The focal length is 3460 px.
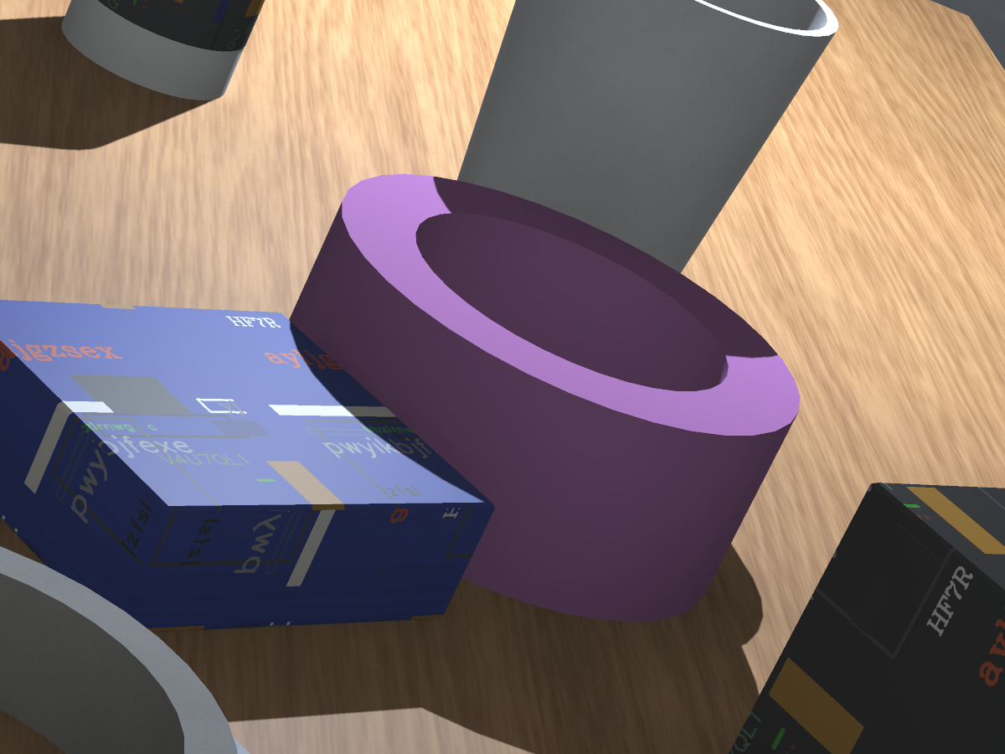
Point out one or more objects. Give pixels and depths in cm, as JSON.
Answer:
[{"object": "box", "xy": [220, 472], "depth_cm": 65.6}]

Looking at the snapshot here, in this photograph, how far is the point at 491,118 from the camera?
84.8 cm

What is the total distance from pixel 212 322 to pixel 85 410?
6.9 cm

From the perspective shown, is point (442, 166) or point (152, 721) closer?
point (152, 721)

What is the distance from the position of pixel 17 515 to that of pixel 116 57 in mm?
282

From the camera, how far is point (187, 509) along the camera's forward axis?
637 mm

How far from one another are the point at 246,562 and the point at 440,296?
0.099m

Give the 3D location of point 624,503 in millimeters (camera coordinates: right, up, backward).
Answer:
(26, -27, -728)

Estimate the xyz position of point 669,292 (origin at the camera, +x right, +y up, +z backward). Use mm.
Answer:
(39, 19, -799)

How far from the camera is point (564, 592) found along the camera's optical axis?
0.734 metres

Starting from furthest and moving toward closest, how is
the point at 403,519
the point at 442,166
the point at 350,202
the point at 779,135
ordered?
1. the point at 779,135
2. the point at 442,166
3. the point at 350,202
4. the point at 403,519

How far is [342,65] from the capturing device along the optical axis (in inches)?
39.86

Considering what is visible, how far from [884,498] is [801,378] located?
285 millimetres

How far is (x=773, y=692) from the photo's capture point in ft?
2.202

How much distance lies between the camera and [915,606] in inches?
25.49

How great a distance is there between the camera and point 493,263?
0.800 m

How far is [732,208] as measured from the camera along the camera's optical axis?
3.447 ft

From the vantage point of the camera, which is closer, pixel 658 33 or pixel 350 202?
pixel 350 202
